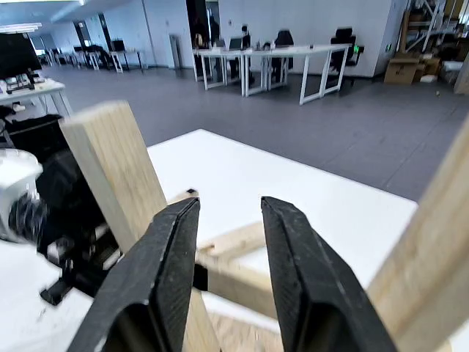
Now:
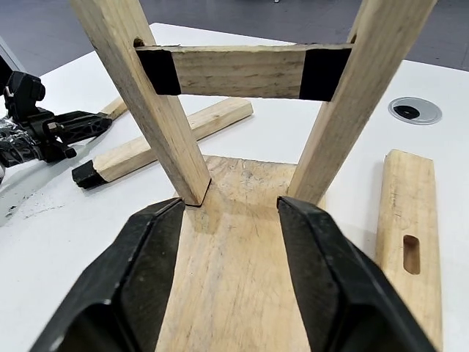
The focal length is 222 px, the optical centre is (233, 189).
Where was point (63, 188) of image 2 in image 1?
hidden
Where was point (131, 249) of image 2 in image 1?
on the gripper
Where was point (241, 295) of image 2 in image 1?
out of view
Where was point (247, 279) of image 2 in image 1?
out of view
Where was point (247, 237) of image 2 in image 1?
out of view
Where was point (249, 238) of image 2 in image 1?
out of view
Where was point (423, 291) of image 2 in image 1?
out of view
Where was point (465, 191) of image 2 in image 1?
out of view
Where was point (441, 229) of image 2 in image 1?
out of view
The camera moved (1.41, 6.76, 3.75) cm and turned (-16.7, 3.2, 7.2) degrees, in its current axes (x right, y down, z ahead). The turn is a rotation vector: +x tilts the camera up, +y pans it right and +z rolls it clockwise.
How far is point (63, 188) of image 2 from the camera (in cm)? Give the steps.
Same point in image 1: hidden, so can't triangulate
Depth by eye ≈ 27.6 cm
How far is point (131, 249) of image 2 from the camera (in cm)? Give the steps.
Same point in image 1: it moves with the camera, so can't triangulate
Depth by eye ≈ 6.2 cm
